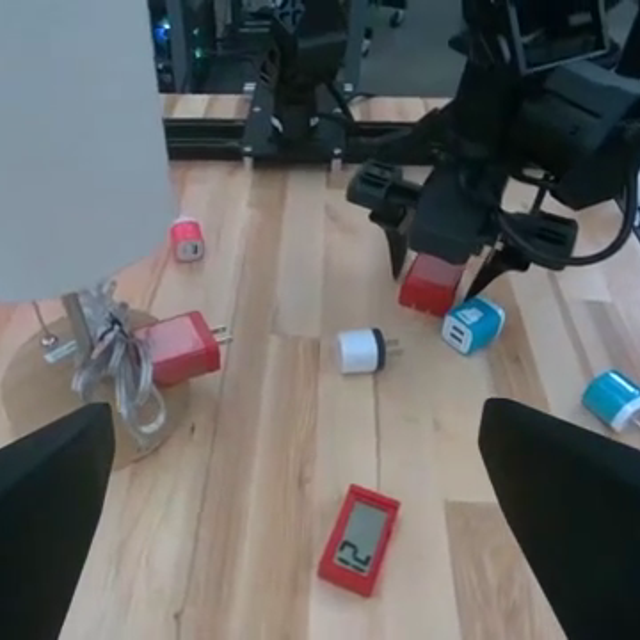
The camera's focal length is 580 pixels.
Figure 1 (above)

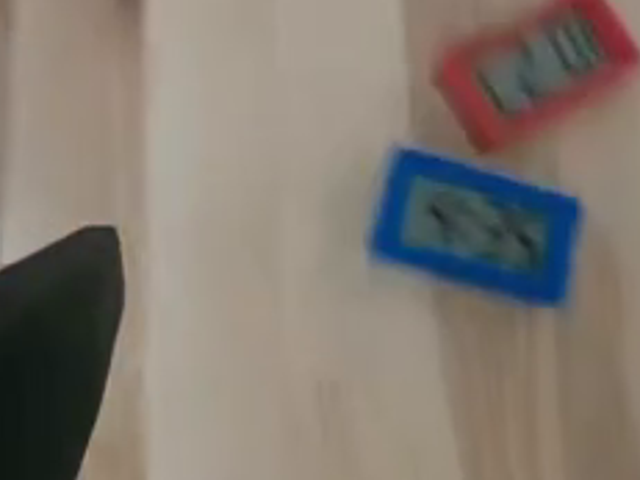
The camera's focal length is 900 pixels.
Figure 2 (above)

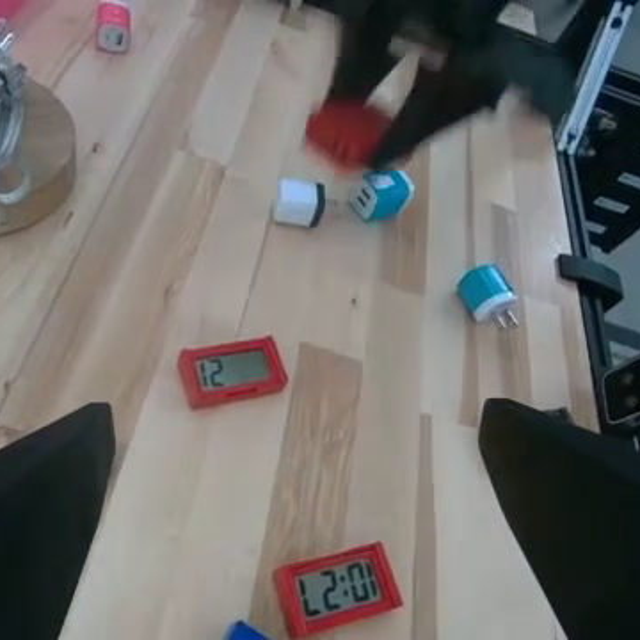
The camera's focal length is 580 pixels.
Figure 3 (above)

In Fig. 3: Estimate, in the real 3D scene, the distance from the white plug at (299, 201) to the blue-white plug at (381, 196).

Around 72 mm

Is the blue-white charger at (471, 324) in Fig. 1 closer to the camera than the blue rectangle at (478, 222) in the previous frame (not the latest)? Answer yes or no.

No

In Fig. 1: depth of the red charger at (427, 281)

Around 515 mm

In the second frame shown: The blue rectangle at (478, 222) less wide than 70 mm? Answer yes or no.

Yes

